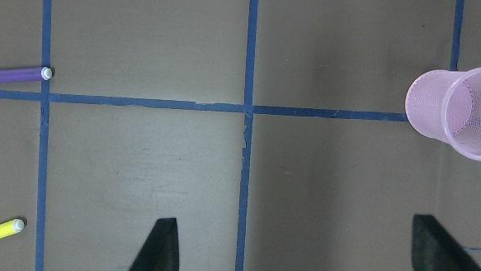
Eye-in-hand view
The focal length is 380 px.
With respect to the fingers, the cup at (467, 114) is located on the right.
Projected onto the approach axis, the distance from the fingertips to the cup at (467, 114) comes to 30 cm.
